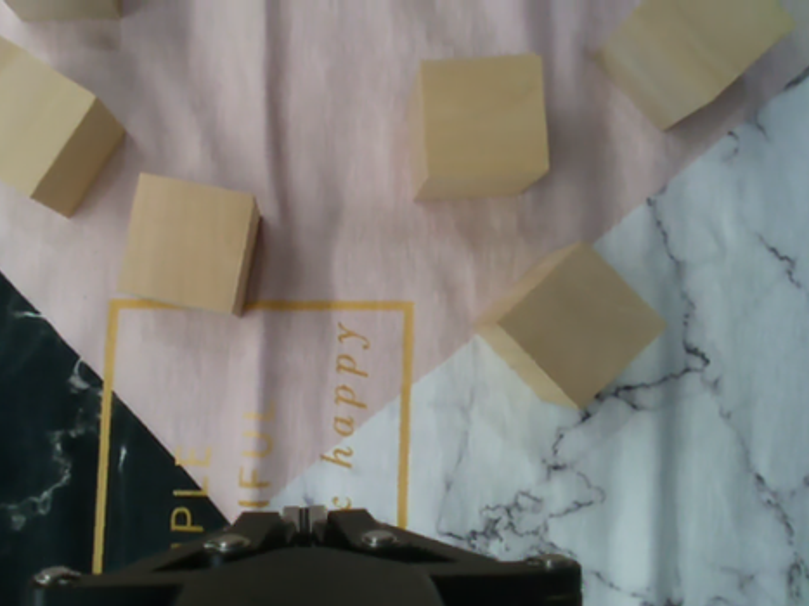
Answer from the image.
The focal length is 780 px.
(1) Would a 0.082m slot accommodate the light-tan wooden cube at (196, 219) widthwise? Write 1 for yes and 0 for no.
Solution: 1
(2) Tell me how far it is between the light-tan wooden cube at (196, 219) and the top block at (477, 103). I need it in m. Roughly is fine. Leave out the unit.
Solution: 0.15
